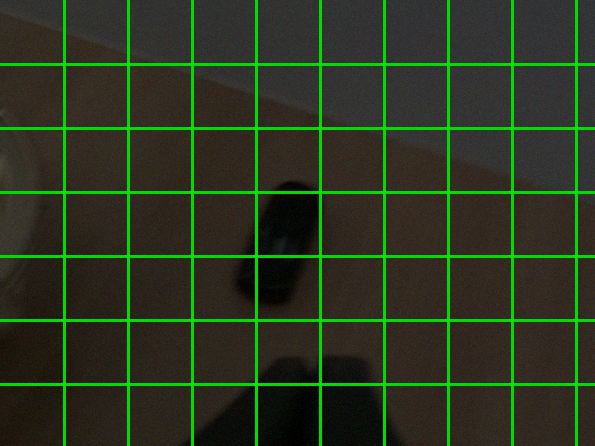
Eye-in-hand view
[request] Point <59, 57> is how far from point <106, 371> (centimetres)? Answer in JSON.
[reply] {"answer_cm": 21.8}
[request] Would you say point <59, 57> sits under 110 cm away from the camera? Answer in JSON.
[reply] {"answer": true}
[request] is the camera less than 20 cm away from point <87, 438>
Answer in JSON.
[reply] {"answer": false}
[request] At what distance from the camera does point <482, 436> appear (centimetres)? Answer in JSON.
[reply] {"answer_cm": 35.6}
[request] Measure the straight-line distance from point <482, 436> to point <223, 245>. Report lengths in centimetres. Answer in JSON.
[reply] {"answer_cm": 15.5}
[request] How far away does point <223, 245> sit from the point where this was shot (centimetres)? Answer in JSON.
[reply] {"answer_cm": 41.5}
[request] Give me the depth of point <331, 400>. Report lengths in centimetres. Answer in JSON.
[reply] {"answer_cm": 10.4}
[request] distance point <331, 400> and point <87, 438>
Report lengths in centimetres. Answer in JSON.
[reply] {"answer_cm": 26.1}
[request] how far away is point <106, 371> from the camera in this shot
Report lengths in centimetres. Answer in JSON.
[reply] {"answer_cm": 36.4}
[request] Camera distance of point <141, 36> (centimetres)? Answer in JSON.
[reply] {"answer_cm": 49.8}
